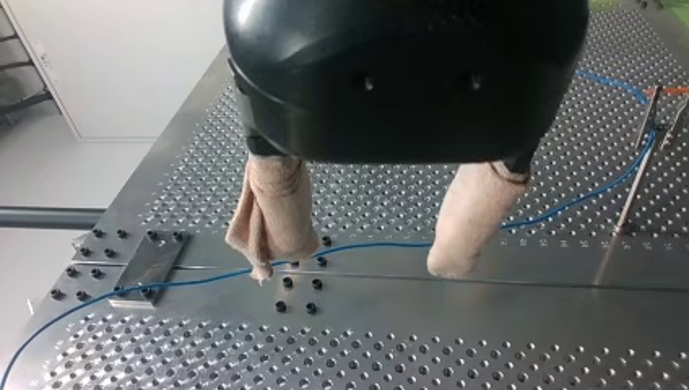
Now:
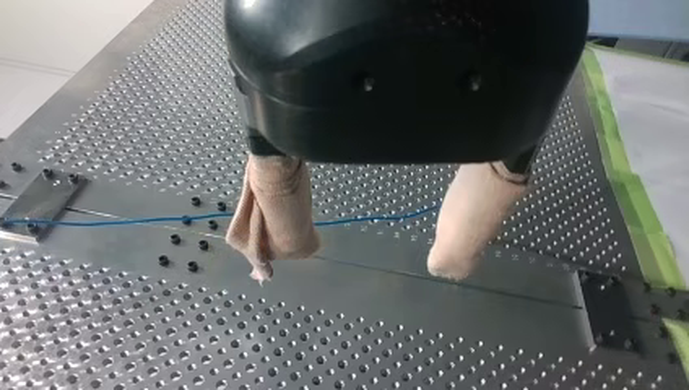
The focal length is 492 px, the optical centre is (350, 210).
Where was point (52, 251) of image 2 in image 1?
[169, 313]
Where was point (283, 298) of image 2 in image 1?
[414, 331]
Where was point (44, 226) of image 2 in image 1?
[157, 289]
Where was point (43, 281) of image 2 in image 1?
[165, 346]
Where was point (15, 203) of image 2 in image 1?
[126, 270]
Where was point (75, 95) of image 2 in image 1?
[164, 155]
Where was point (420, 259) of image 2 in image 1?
[556, 266]
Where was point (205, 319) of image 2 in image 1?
[336, 365]
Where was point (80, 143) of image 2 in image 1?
[177, 200]
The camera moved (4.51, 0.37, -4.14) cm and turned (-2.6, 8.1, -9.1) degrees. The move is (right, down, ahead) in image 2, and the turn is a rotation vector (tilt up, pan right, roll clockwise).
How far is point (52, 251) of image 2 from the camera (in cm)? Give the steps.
Match in image 1: (169, 313)
Lens distortion: small
Without the rotation = (169, 313) rotated by (2.6, -8.1, 9.1) degrees = (74, 259)
Disparity in x = 74 - 52 = 22 px
Pixels from centre = 74 - 350 = -276 px
Depth = (focal length * move right - pixels from centre * move ahead) / disparity = (492 * 4.51 - (-276) * (-4.14)) / 22 = (2218.92 - 1142.64) / 22 = 1076.28 / 22 = 48.9 cm
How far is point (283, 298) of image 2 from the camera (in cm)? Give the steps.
Match in image 1: (414, 331)
Lens distortion: small
Without the rotation = (414, 331) rotated by (2.6, -8.1, 9.1) degrees = (326, 310)
Disparity in x = 326 - 283 = 43 px
Pixels from centre = 326 - 350 = -24 px
Depth = (focal length * move right - pixels from centre * move ahead) / disparity = (492 * 4.51 - (-24) * (-4.14)) / 43 = (2218.92 - 99.36) / 43 = 2119.56 / 43 = 49.3 cm
